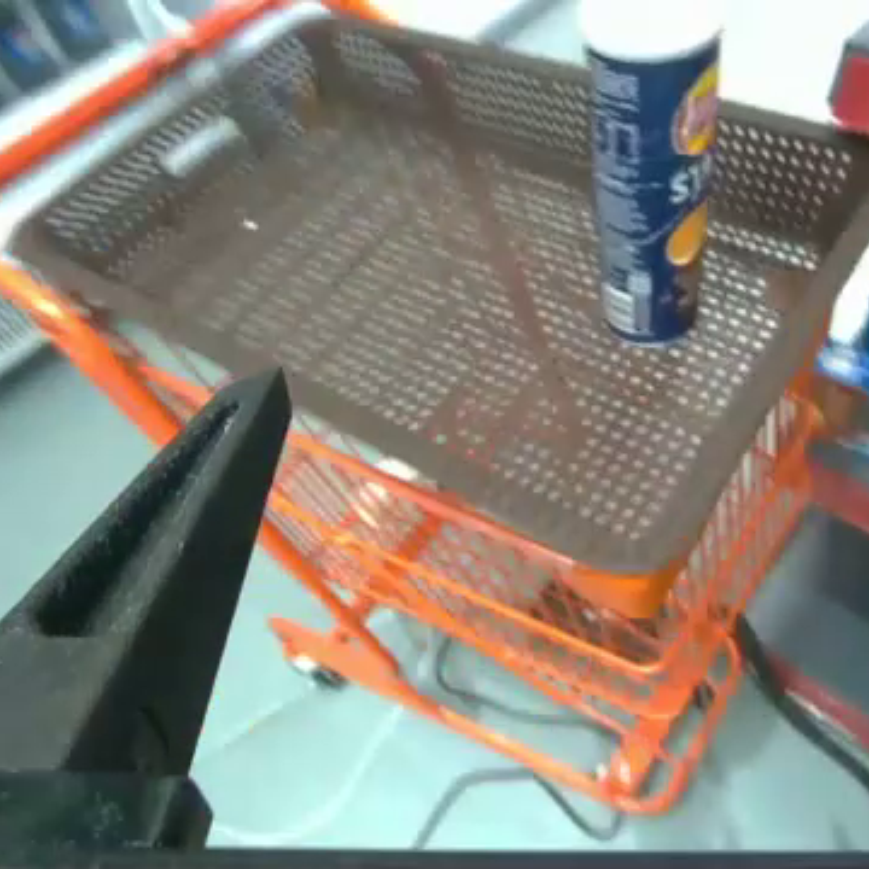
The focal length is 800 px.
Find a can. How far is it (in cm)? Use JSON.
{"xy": [655, 39], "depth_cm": 37.7}
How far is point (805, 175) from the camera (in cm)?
54.4
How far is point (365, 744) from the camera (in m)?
1.253
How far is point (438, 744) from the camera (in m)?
1.238
